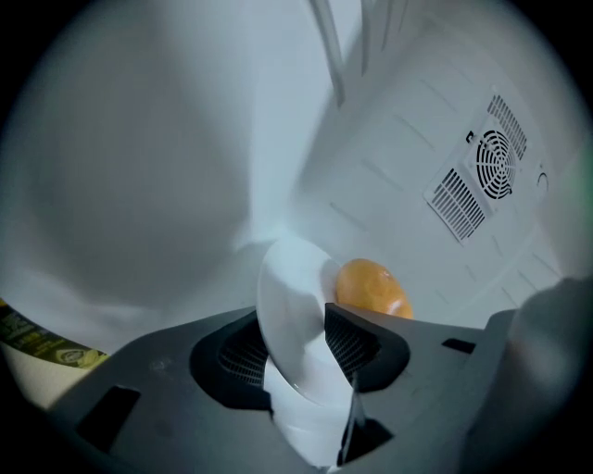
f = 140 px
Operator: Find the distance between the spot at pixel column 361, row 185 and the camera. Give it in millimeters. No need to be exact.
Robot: 134 mm
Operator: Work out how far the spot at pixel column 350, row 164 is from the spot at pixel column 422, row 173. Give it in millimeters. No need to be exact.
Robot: 74 mm
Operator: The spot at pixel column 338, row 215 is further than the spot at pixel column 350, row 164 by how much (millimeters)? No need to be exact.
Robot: 30 mm
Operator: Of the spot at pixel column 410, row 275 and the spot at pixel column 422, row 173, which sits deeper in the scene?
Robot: the spot at pixel column 410, row 275
